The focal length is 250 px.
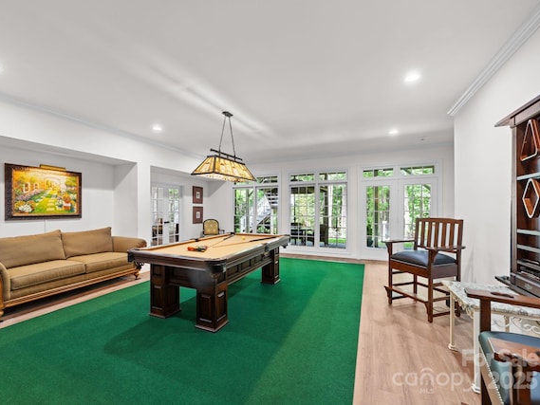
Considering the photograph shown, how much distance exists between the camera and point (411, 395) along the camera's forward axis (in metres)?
1.76

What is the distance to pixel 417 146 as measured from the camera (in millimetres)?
5626

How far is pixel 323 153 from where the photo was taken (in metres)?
6.29

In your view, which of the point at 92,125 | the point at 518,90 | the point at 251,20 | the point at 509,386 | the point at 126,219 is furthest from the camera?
the point at 126,219

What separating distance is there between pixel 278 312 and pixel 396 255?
5.48 feet

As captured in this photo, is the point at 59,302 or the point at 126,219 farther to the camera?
the point at 126,219

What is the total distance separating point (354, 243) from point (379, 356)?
4.15m

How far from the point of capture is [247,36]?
6.62 feet

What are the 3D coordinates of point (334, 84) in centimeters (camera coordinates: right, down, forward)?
(71, -131, 286)

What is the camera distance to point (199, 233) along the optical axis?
7.38 metres

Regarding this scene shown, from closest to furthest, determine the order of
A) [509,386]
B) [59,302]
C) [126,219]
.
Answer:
1. [509,386]
2. [59,302]
3. [126,219]

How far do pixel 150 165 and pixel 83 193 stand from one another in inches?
49.5

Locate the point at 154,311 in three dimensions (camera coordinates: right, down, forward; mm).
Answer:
(-1354, 1270, 2873)

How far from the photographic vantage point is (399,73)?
264cm

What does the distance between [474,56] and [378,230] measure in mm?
4168

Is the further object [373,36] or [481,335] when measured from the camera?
[373,36]

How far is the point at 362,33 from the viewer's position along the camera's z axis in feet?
6.64

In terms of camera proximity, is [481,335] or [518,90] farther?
[518,90]

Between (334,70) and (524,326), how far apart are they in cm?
264

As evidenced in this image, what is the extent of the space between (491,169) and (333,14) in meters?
2.16

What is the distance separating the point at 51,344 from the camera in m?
2.19

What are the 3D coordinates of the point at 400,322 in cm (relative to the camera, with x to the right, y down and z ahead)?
(142, 131, 285)

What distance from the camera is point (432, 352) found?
2.28m
